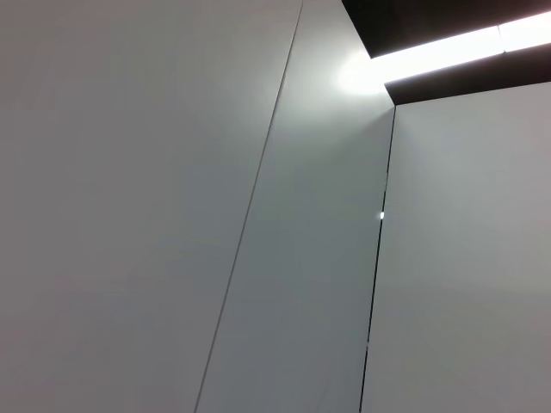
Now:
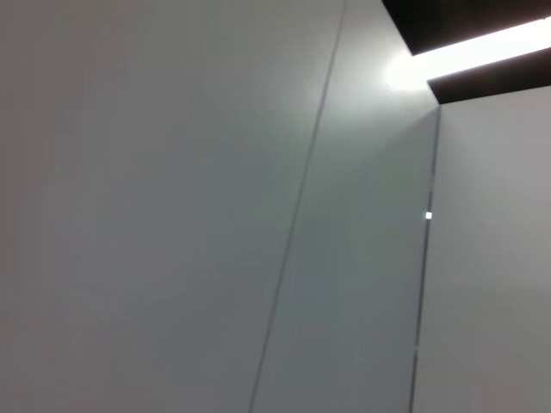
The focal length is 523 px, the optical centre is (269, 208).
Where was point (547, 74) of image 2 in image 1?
[499, 80]
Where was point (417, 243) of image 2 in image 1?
[372, 242]
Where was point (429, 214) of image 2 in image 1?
[382, 214]
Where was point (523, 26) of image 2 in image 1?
[477, 32]
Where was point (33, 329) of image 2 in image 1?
out of view
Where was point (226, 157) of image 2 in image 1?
[178, 152]
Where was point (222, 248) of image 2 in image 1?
[172, 247]
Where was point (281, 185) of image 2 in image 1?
[236, 183]
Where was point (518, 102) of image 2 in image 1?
[470, 106]
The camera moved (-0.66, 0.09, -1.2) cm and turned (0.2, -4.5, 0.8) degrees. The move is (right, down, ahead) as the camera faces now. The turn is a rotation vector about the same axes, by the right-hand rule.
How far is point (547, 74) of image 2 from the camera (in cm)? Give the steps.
Same point in image 1: (499, 80)
Lens distortion: small
With the camera's turn undone = (499, 80) rotated by (-0.2, 4.5, -0.8) degrees = (548, 73)
Parallax in x = 548 - 547 = 1 px, too small to triangulate
Estimated depth ≈ 286.2 cm
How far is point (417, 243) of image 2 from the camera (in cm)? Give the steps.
Same point in image 1: (372, 242)
Lens distortion: small
With the camera's turn undone = (372, 242) rotated by (-0.2, 4.5, -0.8) degrees = (416, 243)
Parallax in x = 416 - 417 = -1 px, too small to triangulate
Estimated depth ≈ 97.9 cm
